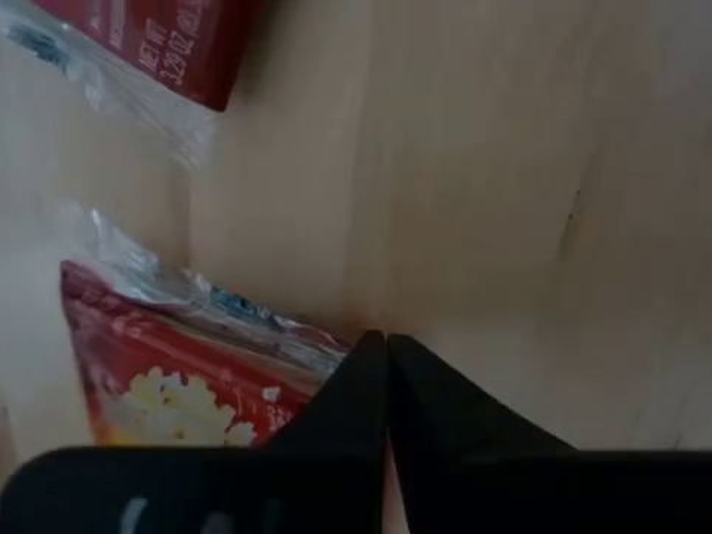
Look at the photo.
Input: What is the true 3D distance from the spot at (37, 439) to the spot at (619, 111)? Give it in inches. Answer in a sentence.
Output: Measured in 3D, the distance from the spot at (37, 439) to the spot at (619, 111) is 8.9 in.
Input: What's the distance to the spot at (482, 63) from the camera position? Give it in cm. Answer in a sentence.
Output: Seen from the camera, the spot at (482, 63) lies at a depth of 9.9 cm.
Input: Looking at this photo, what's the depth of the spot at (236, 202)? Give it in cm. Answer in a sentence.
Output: Looking through the camera, the spot at (236, 202) is about 12.6 cm away.
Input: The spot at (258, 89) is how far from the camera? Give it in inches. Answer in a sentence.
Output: From the lens, the spot at (258, 89) is about 4.5 in away.
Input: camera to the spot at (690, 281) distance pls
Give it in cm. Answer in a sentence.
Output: Looking through the camera, the spot at (690, 281) is about 10.2 cm away.
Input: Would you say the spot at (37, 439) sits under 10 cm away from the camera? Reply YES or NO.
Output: NO.
